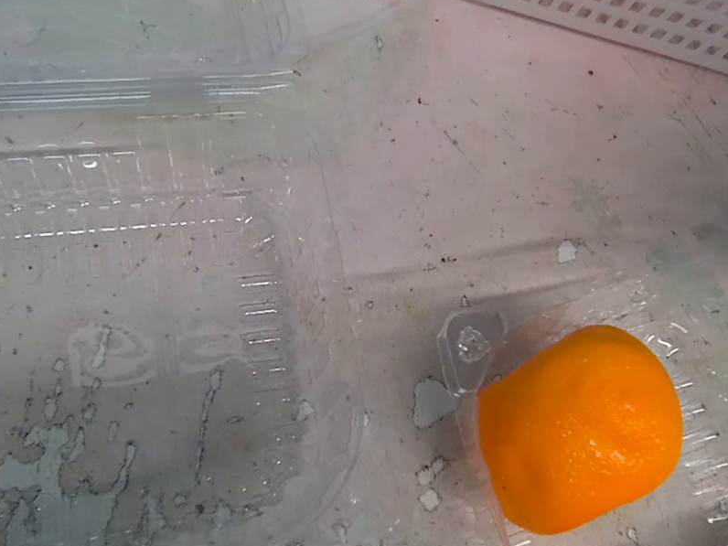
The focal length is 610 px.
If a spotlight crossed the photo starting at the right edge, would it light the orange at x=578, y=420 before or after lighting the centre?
before
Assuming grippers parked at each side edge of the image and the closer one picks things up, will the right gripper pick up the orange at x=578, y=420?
yes
